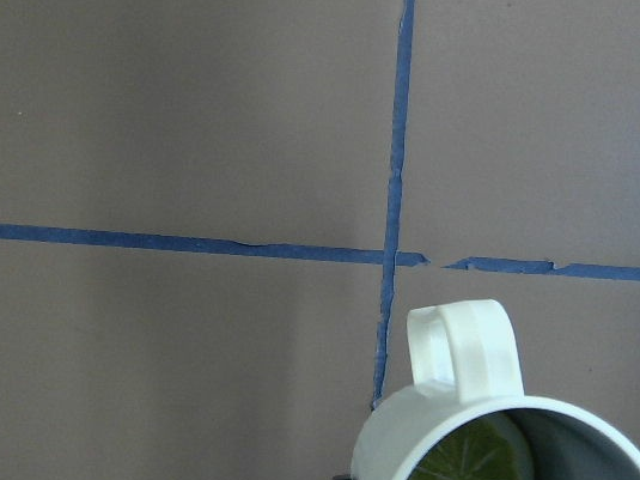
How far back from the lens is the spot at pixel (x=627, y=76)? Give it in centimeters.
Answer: 40 centimeters
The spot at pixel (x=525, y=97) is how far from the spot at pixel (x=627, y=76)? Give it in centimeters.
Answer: 8 centimeters
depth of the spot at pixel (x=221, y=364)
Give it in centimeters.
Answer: 39 centimeters
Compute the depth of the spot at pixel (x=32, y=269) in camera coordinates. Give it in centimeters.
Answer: 38 centimeters
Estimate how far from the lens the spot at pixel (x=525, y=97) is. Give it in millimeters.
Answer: 398 millimeters
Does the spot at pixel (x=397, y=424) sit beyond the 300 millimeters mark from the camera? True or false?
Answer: false
